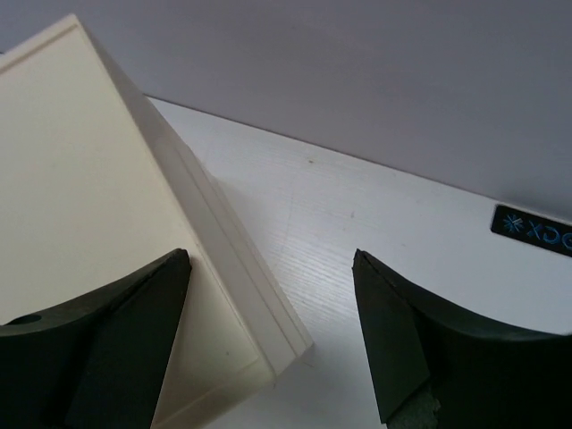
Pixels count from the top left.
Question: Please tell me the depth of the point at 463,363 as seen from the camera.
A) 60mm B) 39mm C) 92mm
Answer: A) 60mm

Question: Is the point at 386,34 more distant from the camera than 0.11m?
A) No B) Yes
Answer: B) Yes

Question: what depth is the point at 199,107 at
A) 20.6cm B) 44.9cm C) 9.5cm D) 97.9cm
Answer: B) 44.9cm

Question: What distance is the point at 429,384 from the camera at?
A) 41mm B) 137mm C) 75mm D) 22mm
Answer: C) 75mm

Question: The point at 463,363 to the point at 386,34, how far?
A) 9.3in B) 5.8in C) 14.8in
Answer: A) 9.3in

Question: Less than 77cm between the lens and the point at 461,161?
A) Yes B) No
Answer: A) Yes

